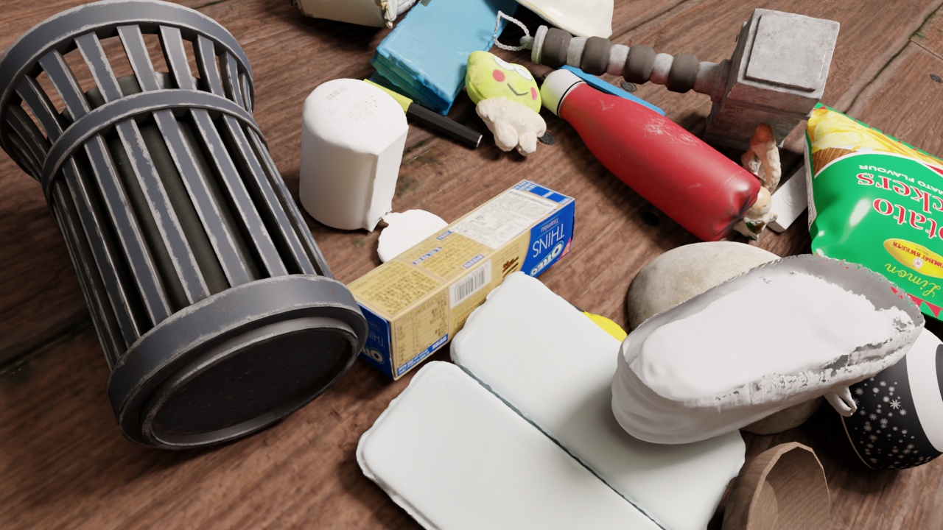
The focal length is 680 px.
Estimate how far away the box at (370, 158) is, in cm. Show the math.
Edges: (383, 89), (383, 262)
True size across the line of sight ~ 13.3 cm
Apparent size = 262 - 89 = 173 px
Distance from the camera = focal length * true size / apparent size = 680 * 13.3 / 173 = 52.3 cm
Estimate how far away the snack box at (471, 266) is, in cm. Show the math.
Edges: (361, 352), (574, 198)
True size across the line of sight ~ 19.8 cm
Apparent size = sqrt((574 - 361)**2 + (352 - 198)**2) = 263 px
Distance from the camera = focal length * true size / apparent size = 680 * 19.8 / 263 = 51.2 cm
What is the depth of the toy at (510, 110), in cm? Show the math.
Edges: (477, 51), (528, 155)
True size across the line of sight ~ 11.5 cm
Apparent size = sqrt((528 - 477)**2 + (155 - 51)**2) = 116 px
Distance from the camera = focal length * true size / apparent size = 680 * 11.5 / 116 = 67.4 cm
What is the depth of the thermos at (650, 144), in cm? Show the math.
Edges: (544, 81), (744, 219)
True size across the line of sight ~ 23.6 cm
Apparent size = sqrt((744 - 544)**2 + (219 - 81)**2) = 243 px
Distance from the camera = focal length * true size / apparent size = 680 * 23.6 / 243 = 66.0 cm
